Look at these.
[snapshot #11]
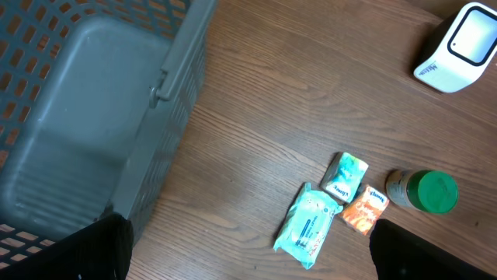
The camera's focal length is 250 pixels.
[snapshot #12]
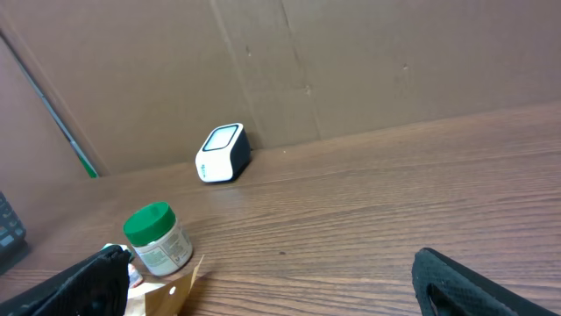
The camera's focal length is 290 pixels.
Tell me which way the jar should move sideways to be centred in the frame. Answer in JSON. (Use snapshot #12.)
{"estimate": "right"}

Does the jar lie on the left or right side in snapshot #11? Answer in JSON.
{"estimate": "right"}

